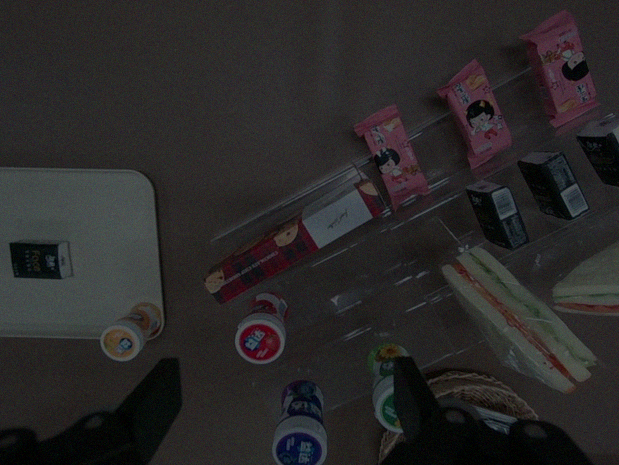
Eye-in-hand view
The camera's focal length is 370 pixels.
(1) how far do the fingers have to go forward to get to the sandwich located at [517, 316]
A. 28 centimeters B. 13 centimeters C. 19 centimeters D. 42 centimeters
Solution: C.
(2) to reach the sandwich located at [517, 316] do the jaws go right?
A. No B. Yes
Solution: B.
